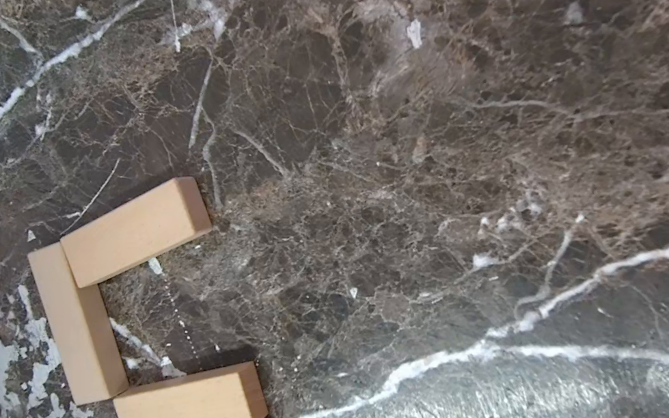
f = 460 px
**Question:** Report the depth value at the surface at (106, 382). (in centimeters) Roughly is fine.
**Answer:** 30 centimeters.

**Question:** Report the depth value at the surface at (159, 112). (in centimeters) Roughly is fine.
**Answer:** 27 centimeters.

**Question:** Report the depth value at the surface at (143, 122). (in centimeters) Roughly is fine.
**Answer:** 28 centimeters.

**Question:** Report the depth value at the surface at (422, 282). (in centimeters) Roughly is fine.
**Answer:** 22 centimeters.

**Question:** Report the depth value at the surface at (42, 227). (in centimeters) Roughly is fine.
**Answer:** 32 centimeters.

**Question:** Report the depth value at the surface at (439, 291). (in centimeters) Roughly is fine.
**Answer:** 21 centimeters.

